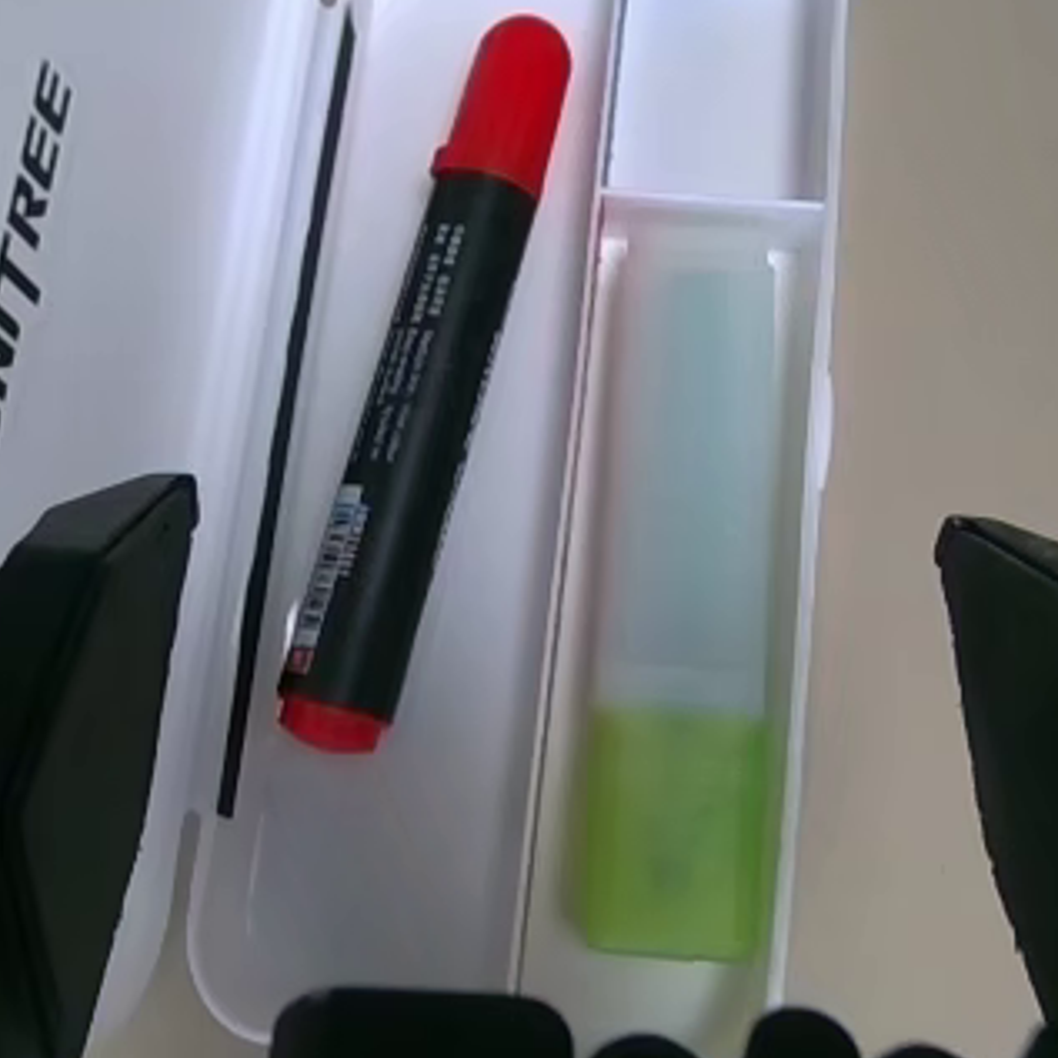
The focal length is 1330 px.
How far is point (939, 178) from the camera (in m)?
0.219
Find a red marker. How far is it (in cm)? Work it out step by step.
Position in the image: (422, 432)
Edge pixels: (321, 748), (526, 18)
Apparent span = sqrt((526 - 321)**2 + (748 - 18)**2) = 758 px
Actual span ~ 12.5 cm
Depth = focal length * actual span / apparent span = 1330 * 12.5 / 758 = 21.9 cm
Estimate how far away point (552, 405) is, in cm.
21.3
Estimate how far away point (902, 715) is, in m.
0.198
